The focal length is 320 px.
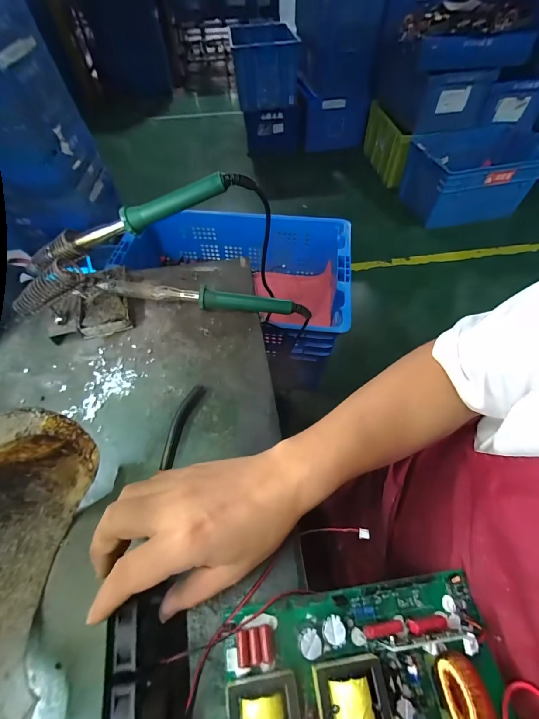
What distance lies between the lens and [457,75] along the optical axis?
168.6cm

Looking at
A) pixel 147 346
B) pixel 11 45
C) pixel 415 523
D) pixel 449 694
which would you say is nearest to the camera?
pixel 449 694

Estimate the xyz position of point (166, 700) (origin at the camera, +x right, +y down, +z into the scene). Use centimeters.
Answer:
(-7.0, 23.1, 21.5)

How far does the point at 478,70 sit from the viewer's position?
1.710 m

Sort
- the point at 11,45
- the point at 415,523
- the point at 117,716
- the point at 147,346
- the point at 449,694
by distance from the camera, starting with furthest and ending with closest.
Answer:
1. the point at 11,45
2. the point at 147,346
3. the point at 415,523
4. the point at 449,694
5. the point at 117,716

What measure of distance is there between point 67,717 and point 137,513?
167mm

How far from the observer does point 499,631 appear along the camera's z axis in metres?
0.246

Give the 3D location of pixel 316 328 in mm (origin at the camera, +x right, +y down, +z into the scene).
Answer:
(98, -65, 666)

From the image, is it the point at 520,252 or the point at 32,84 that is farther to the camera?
the point at 520,252

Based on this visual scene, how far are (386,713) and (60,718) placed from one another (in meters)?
0.235

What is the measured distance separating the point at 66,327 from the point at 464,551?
0.505 meters

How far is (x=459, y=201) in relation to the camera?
1.862 m

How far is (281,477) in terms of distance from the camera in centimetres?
24.3

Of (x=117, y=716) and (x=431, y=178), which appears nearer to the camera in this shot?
(x=117, y=716)

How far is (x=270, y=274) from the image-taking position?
1041 mm

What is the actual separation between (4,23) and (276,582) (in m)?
1.628

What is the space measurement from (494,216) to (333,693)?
2.500 meters

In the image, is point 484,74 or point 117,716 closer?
point 117,716

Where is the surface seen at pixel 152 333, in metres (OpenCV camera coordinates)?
(-0.159, -0.036, 0.431)

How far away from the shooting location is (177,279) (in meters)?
0.476

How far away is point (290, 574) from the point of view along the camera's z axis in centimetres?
27.7

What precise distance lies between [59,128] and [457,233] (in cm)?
199.8

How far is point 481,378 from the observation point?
11.33 inches
